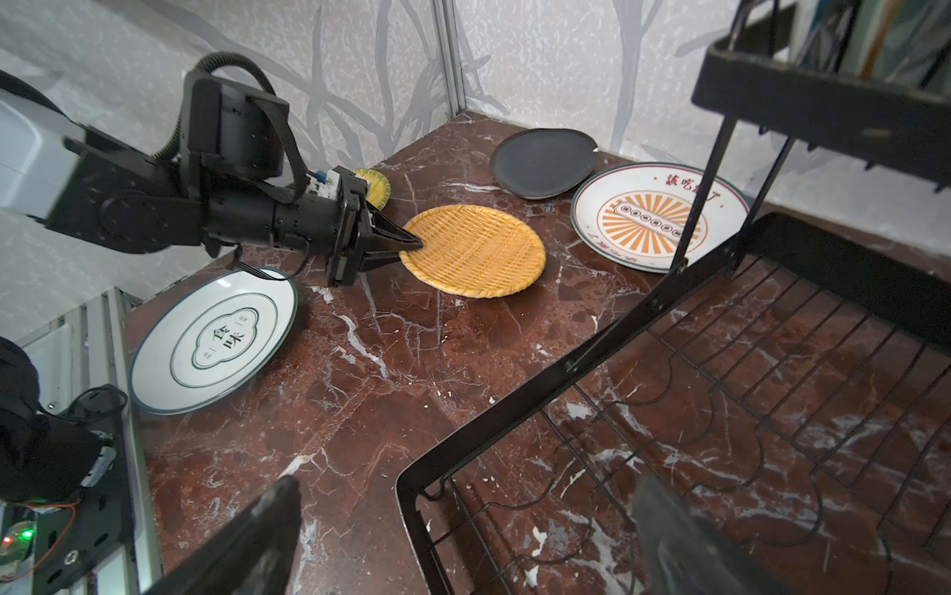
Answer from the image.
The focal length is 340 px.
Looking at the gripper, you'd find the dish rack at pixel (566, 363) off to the right in this shot.
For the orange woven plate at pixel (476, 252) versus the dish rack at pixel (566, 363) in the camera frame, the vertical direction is up.
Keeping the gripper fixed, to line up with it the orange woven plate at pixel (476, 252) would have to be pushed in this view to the left.
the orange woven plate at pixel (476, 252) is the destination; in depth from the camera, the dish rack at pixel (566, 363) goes farther
